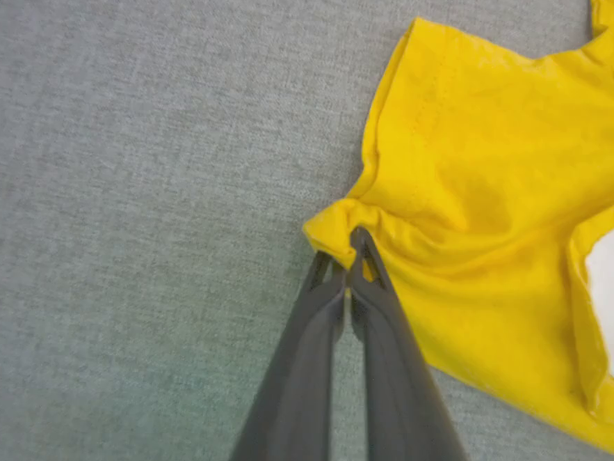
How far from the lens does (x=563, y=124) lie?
111 mm

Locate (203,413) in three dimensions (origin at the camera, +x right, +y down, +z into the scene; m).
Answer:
(-0.031, 0.056, 0.107)

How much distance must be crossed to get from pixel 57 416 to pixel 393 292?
4.16 inches

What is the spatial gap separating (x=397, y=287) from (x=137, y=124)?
9.6 centimetres

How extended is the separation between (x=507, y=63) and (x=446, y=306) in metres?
0.087

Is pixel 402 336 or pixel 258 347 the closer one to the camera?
pixel 402 336

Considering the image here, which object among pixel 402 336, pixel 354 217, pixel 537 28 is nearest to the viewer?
pixel 402 336

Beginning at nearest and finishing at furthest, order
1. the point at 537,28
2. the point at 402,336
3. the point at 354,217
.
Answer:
1. the point at 402,336
2. the point at 354,217
3. the point at 537,28

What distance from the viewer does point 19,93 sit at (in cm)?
11.0

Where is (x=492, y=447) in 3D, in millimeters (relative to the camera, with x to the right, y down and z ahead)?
(63, 74, 111)

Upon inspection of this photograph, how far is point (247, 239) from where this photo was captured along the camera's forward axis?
10.7 cm

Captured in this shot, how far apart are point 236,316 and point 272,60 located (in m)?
0.085

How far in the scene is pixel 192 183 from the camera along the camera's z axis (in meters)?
0.108

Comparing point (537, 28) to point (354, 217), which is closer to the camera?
point (354, 217)

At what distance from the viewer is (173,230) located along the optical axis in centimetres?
10.7

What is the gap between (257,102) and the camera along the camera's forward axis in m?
0.111

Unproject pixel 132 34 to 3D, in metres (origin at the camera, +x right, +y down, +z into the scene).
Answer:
(-0.058, -0.065, 0.113)

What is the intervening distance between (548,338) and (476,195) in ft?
0.172

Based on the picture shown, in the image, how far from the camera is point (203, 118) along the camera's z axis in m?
0.110

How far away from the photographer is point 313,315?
72 millimetres

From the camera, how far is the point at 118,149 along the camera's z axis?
10.8cm

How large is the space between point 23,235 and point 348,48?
11.9 cm
